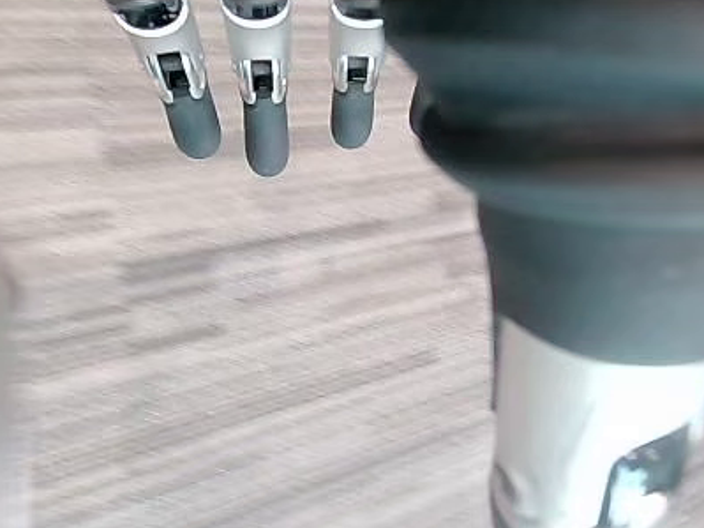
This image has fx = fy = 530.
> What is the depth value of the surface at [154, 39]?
0.122 m
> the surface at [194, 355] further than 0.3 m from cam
yes
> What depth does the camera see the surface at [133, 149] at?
0.509 m
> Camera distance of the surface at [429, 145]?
0.063 m
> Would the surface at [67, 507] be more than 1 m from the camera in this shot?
no
